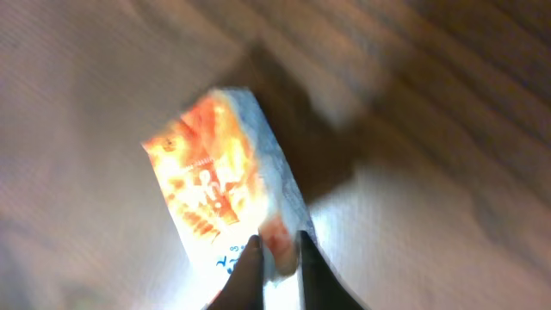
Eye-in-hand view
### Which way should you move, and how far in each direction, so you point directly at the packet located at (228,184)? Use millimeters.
16 to the left, 18 up

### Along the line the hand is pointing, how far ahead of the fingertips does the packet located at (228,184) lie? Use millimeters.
18

